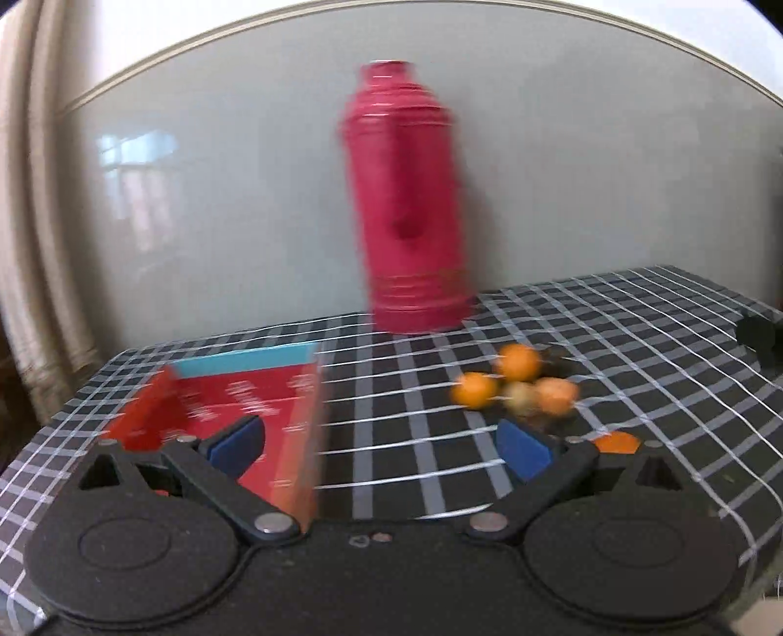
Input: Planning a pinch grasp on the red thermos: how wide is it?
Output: 0.137 m.
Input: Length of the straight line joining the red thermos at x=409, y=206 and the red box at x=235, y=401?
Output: 0.295 m.
